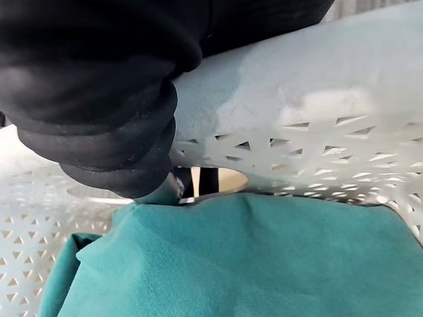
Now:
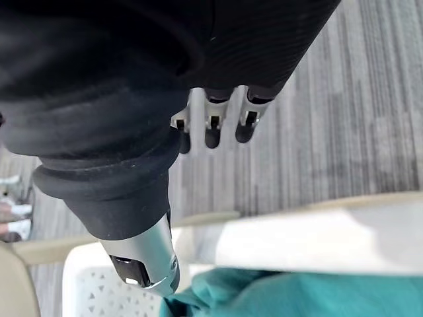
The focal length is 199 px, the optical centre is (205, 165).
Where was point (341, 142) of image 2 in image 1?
hidden
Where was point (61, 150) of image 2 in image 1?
on the gripper
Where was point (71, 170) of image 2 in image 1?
on the gripper
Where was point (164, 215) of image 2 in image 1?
on the gripper
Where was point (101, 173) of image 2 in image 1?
on the gripper
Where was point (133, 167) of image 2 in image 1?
on the gripper
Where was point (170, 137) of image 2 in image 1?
on the gripper
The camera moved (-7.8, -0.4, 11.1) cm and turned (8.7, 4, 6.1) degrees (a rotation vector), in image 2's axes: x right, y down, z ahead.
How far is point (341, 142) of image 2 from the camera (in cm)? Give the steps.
Same point in image 1: hidden, so can't triangulate
Depth by eye ≈ 51.3 cm
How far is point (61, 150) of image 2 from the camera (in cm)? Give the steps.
Same point in image 1: it moves with the camera, so can't triangulate
Depth by eye ≈ 4.8 cm
